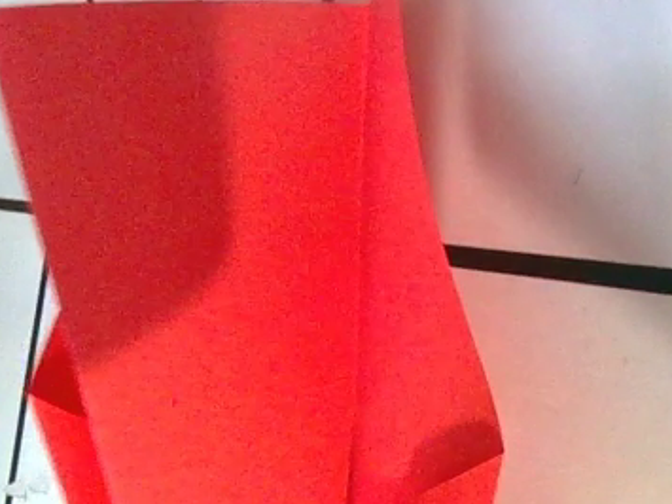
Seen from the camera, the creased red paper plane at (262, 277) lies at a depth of 5.0 in.
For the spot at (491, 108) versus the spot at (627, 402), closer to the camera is the spot at (627, 402).
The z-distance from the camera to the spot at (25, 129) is 4.2 in.
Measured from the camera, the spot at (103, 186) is 4.4 in away.
